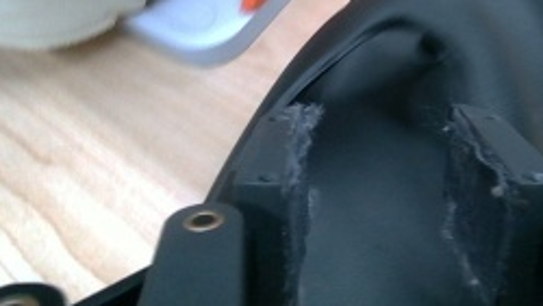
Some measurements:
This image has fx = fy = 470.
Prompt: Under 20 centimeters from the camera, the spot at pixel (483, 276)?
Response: Yes.

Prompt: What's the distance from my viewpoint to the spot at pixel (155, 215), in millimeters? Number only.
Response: 187

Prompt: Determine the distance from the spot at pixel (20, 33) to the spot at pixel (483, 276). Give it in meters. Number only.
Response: 0.200

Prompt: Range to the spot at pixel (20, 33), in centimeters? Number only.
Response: 20.6

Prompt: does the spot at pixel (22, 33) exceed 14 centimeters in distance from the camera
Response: Yes.

